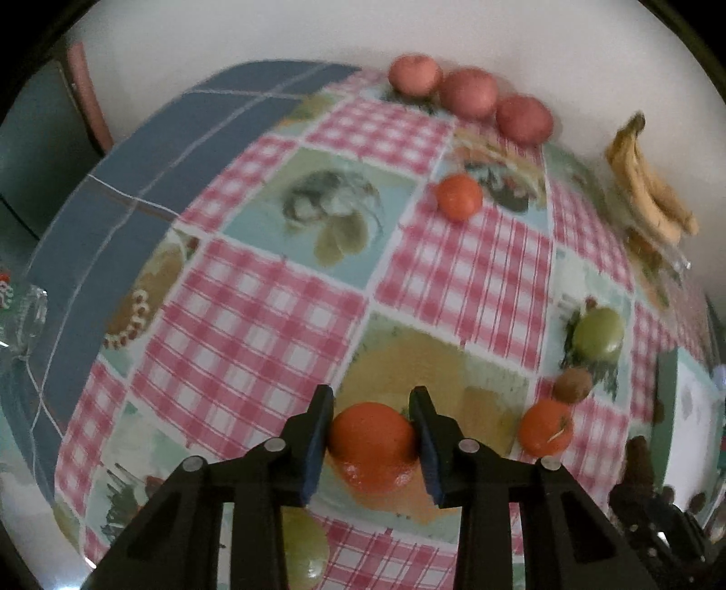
Distance of the spot at pixel (559, 338) from the lens? Tell me briefly. About 0.173m.
In this picture, how far from the camera is the spot at pixel (477, 399)? Tell me briefly. I'd say 0.152m.
depth of the spot at pixel (404, 139)
Tell me briefly. Roughly 0.229m from the viewpoint.
